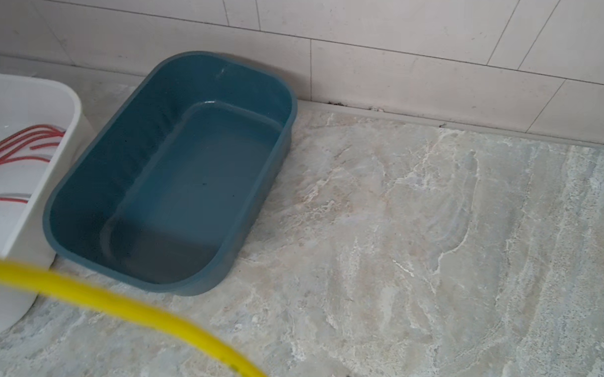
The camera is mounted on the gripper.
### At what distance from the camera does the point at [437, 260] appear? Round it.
From where the picture was taken, the point at [437, 260] is about 34 cm away.

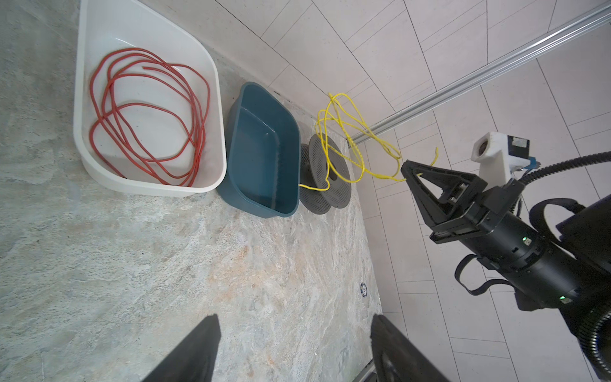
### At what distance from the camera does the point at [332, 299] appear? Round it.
From where the picture was taken, the point at [332, 299] is about 55 cm away.

